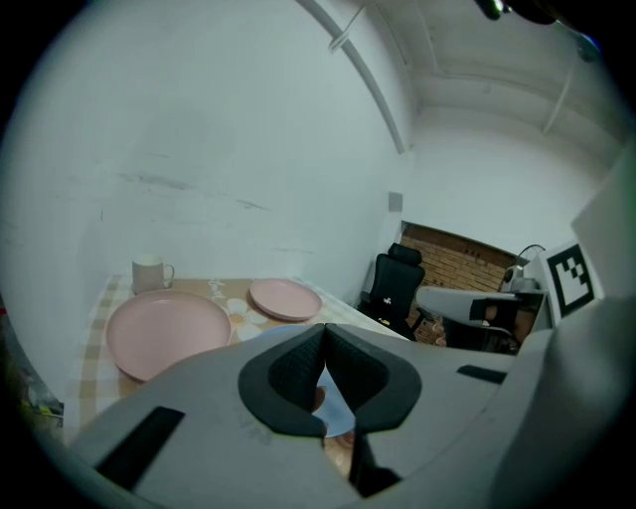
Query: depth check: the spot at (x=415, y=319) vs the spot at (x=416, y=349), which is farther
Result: spot at (x=415, y=319)
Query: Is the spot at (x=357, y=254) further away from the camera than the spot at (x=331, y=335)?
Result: yes
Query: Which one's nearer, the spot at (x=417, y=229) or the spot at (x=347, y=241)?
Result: spot at (x=347, y=241)
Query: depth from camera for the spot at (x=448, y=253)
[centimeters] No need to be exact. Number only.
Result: 131
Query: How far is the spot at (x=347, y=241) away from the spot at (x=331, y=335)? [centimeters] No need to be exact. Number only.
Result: 100
